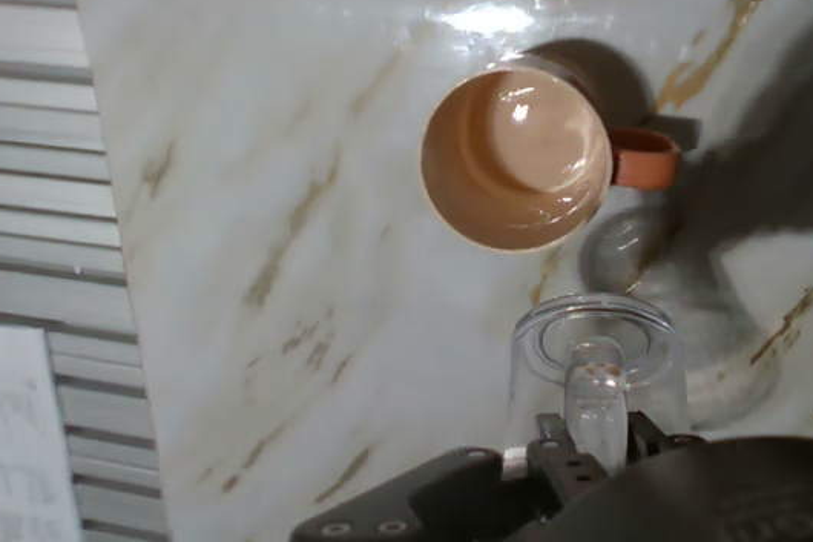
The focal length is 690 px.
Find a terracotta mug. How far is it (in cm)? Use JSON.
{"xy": [525, 158], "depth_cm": 38.7}
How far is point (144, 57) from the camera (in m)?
0.420
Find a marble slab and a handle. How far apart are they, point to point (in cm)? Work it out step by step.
Marble slab: at (329, 313), depth ≈ 45.7 cm
Handle: at (645, 149), depth ≈ 30.9 cm
Offset across the image ≈ 19.1 cm
Depth offset = 45.7 − 30.9 = 14.8 cm
Distance = √(offset across the image² + depth offset²) = √(19.1² + 14.8²) = 24.2 cm
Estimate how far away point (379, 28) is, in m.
0.387
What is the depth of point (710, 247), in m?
0.396
